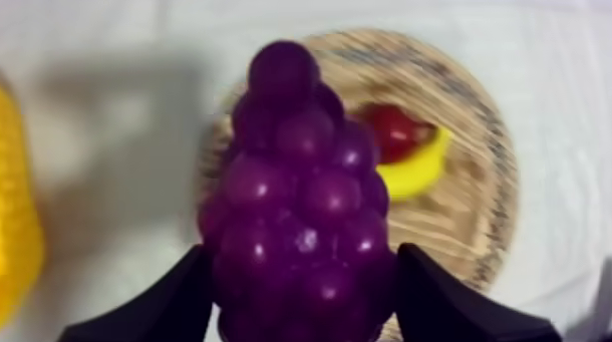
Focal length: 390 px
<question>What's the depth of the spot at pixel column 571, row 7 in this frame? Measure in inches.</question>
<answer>15.2 in.</answer>
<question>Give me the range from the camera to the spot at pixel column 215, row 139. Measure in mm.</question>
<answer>324 mm.</answer>
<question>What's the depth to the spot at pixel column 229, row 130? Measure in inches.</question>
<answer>12.8 in.</answer>
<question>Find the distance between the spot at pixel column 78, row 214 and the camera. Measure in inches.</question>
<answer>12.5 in.</answer>
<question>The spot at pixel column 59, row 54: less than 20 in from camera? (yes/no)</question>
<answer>Yes.</answer>
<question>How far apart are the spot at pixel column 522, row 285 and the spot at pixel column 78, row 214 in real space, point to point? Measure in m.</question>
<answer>0.491 m.</answer>
